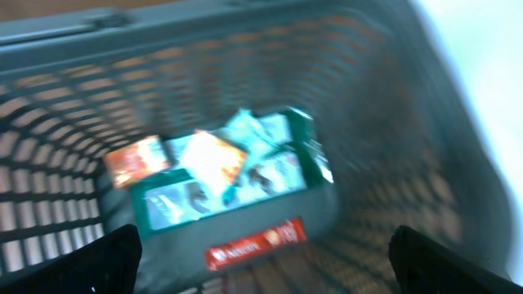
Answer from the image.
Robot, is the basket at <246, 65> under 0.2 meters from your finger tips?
No.
